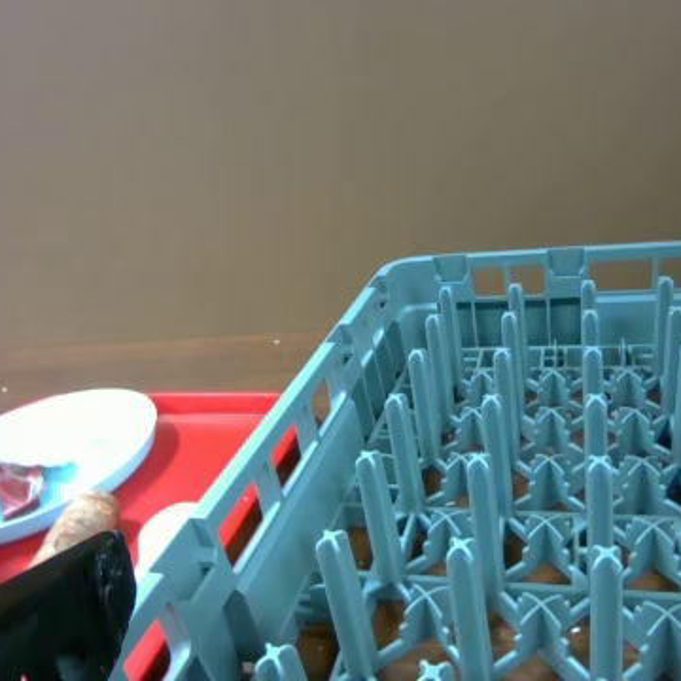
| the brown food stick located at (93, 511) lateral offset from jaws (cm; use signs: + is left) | +20.9 |
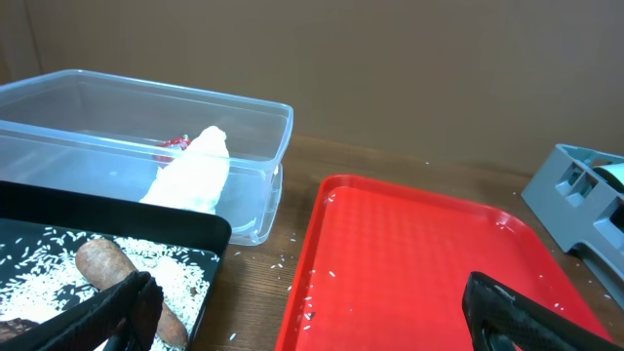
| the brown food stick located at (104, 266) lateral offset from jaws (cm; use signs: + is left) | +16.7 |
